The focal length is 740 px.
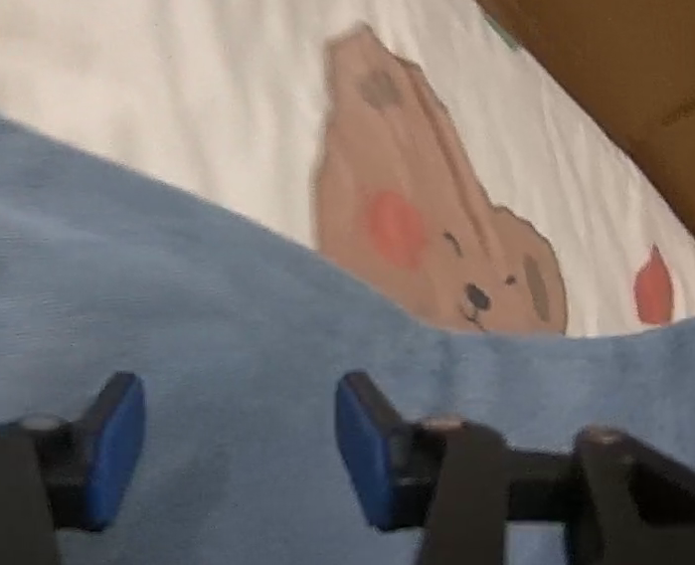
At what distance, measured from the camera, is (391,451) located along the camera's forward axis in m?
0.107

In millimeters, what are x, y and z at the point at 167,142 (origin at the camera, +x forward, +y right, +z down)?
(257, -65, -51)

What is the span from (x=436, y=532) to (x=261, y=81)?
258 millimetres

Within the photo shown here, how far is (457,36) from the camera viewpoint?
17.17 inches

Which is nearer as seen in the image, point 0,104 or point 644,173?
point 0,104

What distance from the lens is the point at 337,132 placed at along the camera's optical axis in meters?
0.328

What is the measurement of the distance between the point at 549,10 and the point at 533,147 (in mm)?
125

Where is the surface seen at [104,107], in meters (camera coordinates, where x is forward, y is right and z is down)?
(0.243, -0.086, -0.062)

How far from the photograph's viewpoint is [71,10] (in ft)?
0.803

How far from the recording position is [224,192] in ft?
0.883

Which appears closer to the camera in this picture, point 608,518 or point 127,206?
point 608,518

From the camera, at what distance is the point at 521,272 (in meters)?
0.384

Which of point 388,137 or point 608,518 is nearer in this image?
point 608,518

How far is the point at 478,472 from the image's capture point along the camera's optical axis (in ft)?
0.298

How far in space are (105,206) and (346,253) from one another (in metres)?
0.127

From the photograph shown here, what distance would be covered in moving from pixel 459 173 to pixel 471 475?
0.987ft

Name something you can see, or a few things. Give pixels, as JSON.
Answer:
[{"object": "flat denim", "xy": [48, 291]}]

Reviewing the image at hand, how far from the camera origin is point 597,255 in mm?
455
